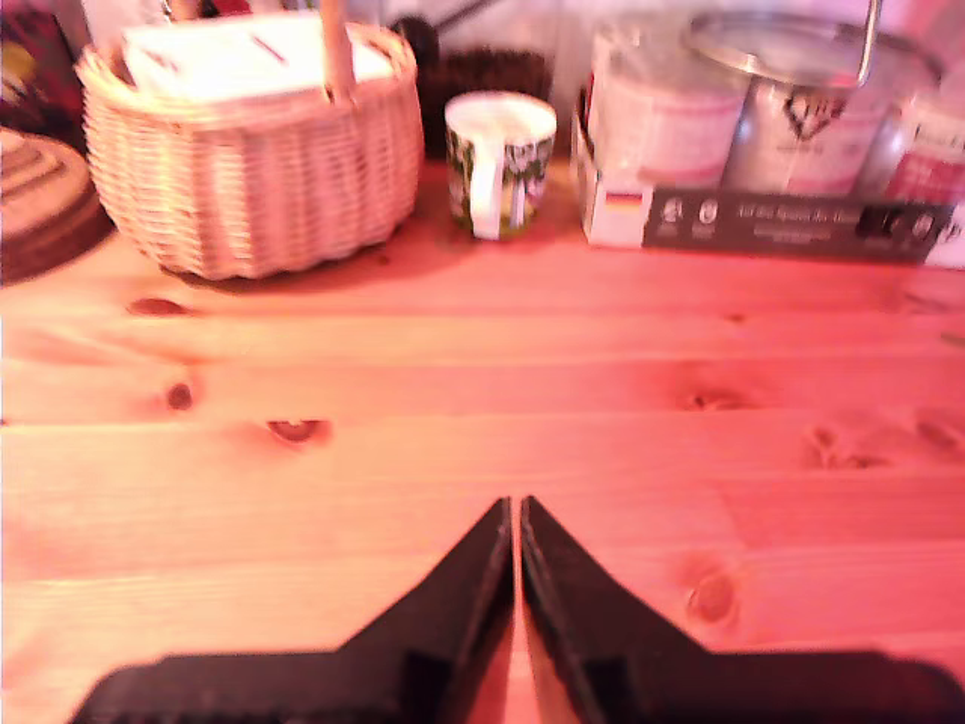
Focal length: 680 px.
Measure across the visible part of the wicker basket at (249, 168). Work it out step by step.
Physical span ≈ 21.8 cm
Edge pixels: (94, 179), (419, 114)
Span in pixels = √((419 - 94)² + (179 - 114)²) = 331 px
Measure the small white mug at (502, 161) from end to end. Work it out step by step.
Physical span ≈ 11.5 cm
Edge pixels: (499, 92), (507, 234)
Span in pixels = √((507 - 499)² + (234 - 92)²) = 142 px
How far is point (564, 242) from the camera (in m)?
0.533
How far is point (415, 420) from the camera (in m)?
0.379
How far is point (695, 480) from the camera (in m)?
0.357
